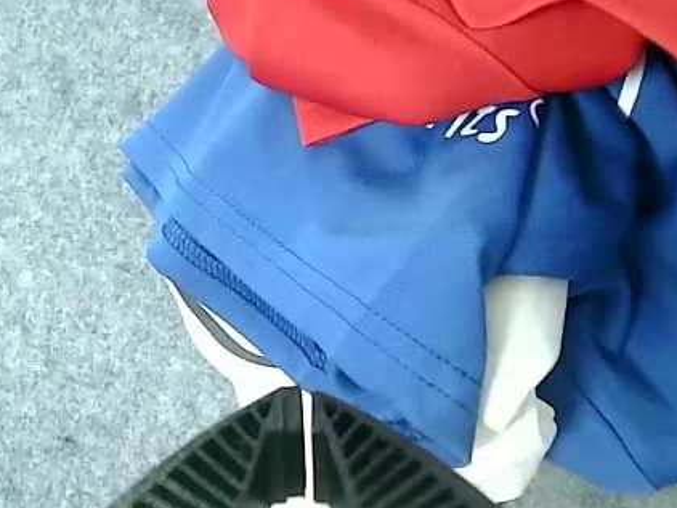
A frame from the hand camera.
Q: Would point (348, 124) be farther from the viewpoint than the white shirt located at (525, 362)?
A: yes
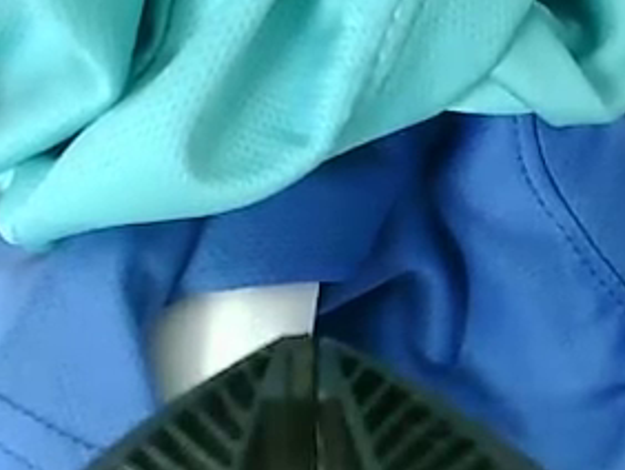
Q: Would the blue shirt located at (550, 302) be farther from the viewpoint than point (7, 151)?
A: yes
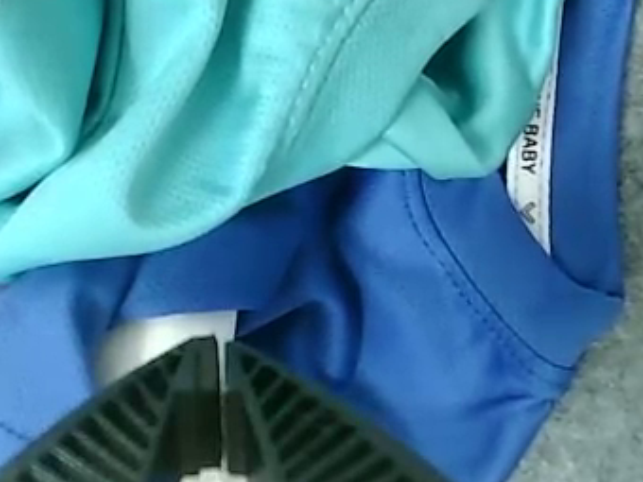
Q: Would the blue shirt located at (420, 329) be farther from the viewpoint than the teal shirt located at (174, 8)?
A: yes
